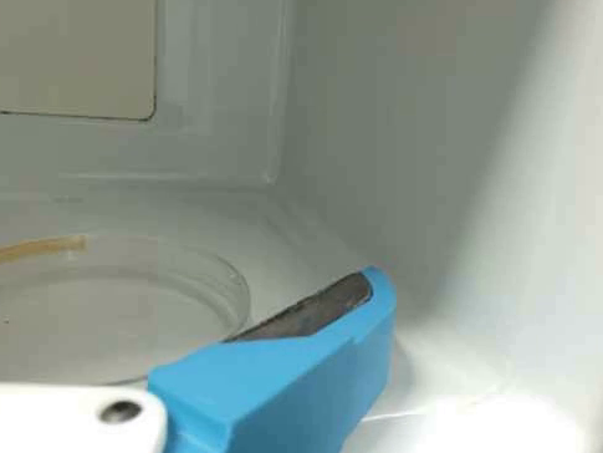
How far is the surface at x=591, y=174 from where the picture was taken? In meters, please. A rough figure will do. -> 0.14 meters
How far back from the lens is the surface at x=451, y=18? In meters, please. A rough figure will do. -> 0.20 meters
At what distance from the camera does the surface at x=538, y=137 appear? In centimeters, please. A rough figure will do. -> 16 centimeters
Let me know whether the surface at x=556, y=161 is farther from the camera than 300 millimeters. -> nope
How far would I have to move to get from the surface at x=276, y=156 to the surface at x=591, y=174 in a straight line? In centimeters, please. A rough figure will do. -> 23 centimeters
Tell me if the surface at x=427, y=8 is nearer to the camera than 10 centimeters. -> nope
